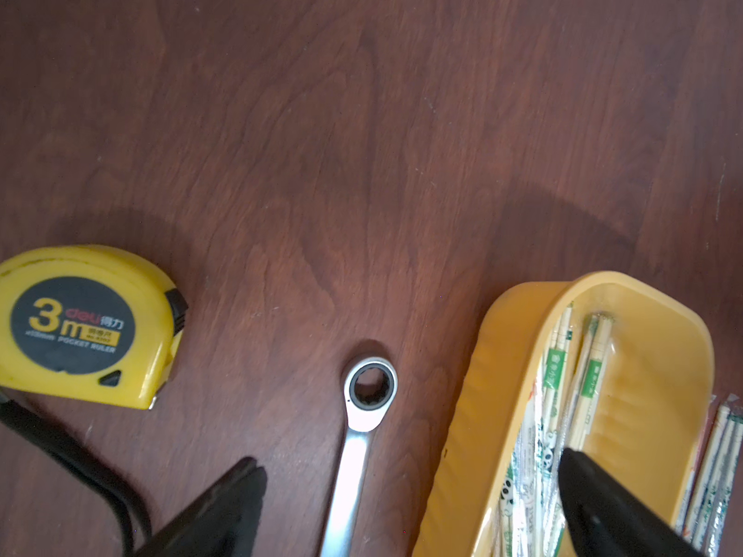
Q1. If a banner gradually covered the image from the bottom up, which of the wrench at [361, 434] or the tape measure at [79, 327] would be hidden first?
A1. the wrench

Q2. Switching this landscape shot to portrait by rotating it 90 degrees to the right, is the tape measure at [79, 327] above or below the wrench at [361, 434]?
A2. above

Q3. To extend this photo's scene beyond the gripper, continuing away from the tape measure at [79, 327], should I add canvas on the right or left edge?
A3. right

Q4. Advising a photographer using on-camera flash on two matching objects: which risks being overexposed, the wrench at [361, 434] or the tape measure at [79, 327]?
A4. the tape measure

